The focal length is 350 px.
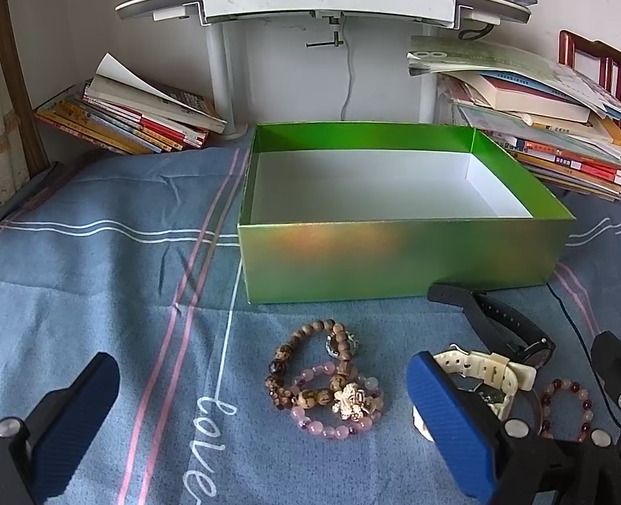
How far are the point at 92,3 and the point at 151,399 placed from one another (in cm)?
68.0

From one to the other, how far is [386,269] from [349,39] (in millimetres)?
466

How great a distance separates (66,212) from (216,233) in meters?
0.230

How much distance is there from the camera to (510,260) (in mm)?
249

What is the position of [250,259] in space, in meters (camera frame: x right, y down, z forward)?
(-0.040, 0.005, 0.231)

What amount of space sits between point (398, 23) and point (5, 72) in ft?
2.069

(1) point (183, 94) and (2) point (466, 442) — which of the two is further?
(1) point (183, 94)

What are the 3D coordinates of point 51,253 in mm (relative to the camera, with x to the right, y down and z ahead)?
(-280, 1, 306)

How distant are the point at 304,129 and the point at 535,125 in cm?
29.2

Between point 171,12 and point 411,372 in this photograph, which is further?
point 171,12

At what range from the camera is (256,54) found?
0.538 m

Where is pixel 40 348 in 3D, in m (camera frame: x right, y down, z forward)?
(-0.213, 0.078, 0.212)

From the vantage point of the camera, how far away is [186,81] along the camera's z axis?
558mm

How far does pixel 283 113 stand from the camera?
611mm

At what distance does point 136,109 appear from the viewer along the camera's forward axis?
0.426 meters

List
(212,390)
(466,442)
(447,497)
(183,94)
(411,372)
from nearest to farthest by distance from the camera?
(466,442) < (411,372) < (447,497) < (212,390) < (183,94)

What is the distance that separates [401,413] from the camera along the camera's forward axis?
0.192m

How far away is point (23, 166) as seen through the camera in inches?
15.22

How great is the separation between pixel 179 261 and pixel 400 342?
0.652 ft

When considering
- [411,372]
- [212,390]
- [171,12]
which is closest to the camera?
[411,372]

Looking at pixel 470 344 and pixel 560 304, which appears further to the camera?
pixel 560 304

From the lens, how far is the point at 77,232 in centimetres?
33.9

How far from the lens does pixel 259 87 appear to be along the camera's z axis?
577mm
